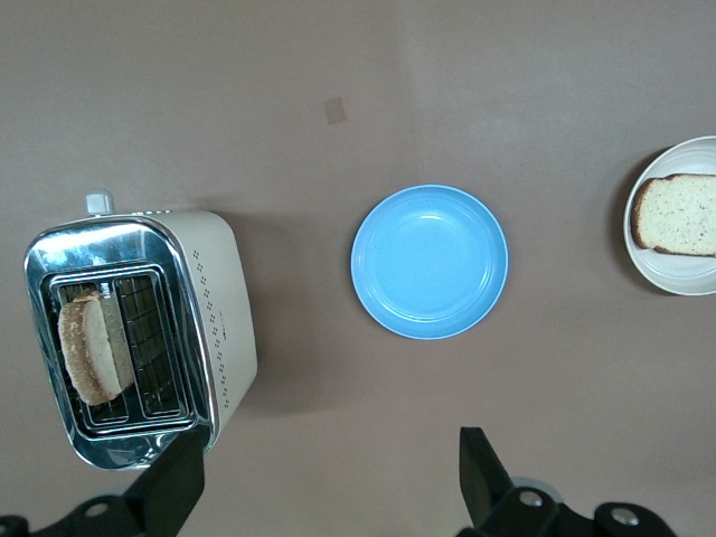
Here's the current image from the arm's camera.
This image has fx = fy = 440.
Is pixel x=90, y=100 further away from the camera than the toaster near x=224, y=323?
Answer:
yes
Pixel x=481, y=110 is further than pixel x=92, y=260 by how much? Tell me briefly.
Answer:
Around 0.154 metres, I think.
I need to know if pixel x=106, y=112 is closer than 0.3 metres to the camera.
Answer:
no
depth of pixel x=520, y=292
Tell me briefly.
Answer:
Maybe 0.580 metres.
How far from the camera would you say pixel x=59, y=139 is? Tell me briefly.
Answer:
Estimated at 0.548 metres.
